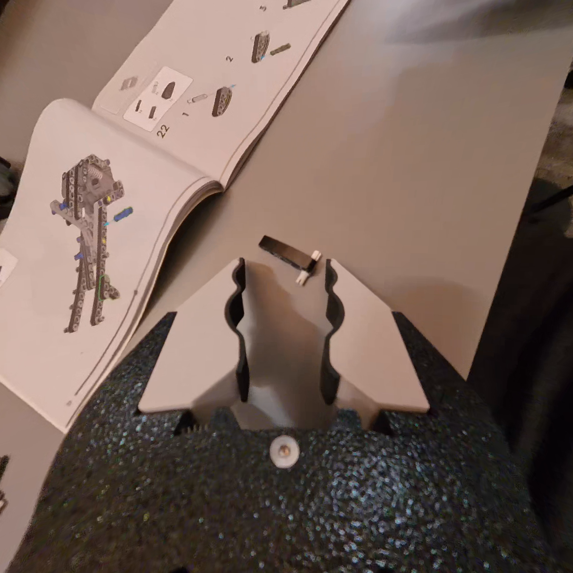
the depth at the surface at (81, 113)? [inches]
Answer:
About 6.3 in from the camera.
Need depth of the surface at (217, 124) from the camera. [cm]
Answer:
The surface at (217, 124) sits about 17.1 cm away.
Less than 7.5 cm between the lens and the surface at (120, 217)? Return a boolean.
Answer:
False
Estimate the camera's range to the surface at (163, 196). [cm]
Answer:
14.1 cm from the camera.
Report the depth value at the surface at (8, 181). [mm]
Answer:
170 mm or so.
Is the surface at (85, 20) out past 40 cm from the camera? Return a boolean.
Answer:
False
